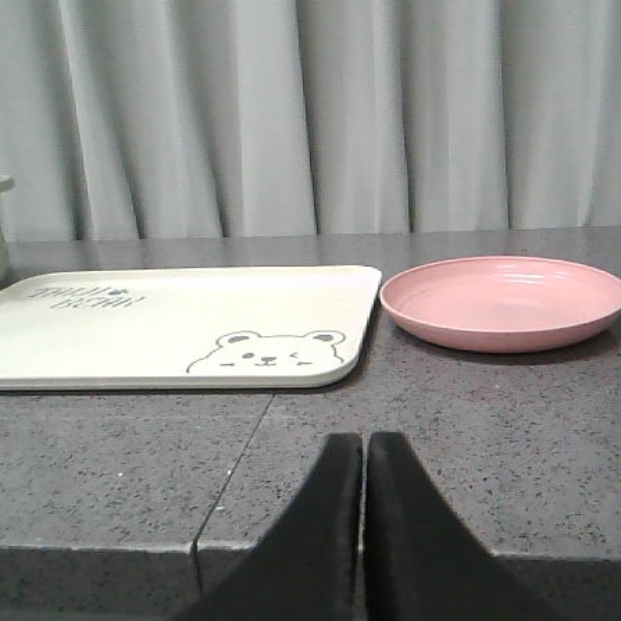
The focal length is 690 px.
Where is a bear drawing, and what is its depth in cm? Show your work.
Pixel: (247, 350)
Edges: (209, 353), (335, 347)
Size in pixels = √((335 − 209)² + (353 − 347)²) = 126 px
Physical size ≈ 9.7 cm
Depth = focal length × physical size / size in pixels = 690 × 9.7 / 126 = 53.1 cm
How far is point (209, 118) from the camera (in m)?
0.910
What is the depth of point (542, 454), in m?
0.377
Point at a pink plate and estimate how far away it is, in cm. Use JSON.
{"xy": [479, 304], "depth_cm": 59.8}
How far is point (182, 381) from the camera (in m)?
0.473
